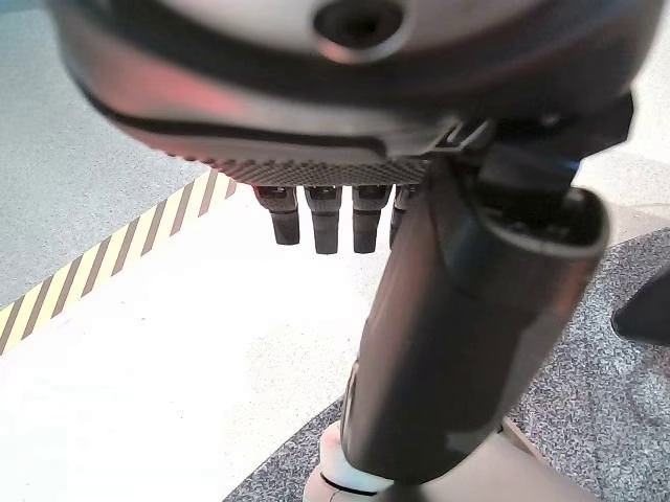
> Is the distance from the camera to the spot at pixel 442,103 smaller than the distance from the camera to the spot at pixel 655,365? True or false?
True
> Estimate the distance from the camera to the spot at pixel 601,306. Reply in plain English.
It's 19.0 inches away.
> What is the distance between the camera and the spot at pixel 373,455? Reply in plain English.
I'd estimate 3.3 inches.
